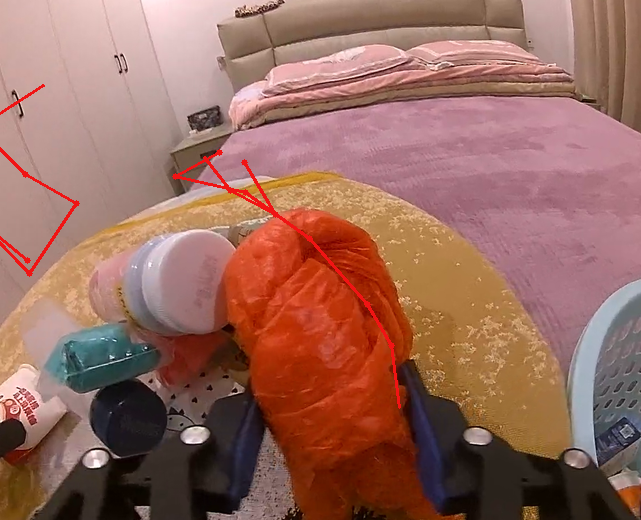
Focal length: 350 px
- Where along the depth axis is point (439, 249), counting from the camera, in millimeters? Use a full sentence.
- Measured from the camera, point (439, 249) is 219 millimeters away.
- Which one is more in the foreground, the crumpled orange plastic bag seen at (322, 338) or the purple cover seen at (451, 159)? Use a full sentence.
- In the depth comparison of the crumpled orange plastic bag seen at (322, 338) and the purple cover seen at (451, 159), the closer one is the crumpled orange plastic bag.
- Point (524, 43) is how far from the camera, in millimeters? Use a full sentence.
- Measured from the camera, point (524, 43) is 1634 millimeters away.
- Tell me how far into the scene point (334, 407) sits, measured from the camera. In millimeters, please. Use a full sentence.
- From the lens, point (334, 407) is about 82 millimeters away.
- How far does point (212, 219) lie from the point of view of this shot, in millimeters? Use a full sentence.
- The distance between the lens and point (212, 219) is 327 millimeters.
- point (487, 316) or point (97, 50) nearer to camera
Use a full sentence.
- Comparing how far point (487, 316) and point (97, 50) are from the camera, the nearer is point (487, 316).
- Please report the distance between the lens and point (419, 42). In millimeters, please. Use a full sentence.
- Point (419, 42) sits 1667 millimeters from the camera.
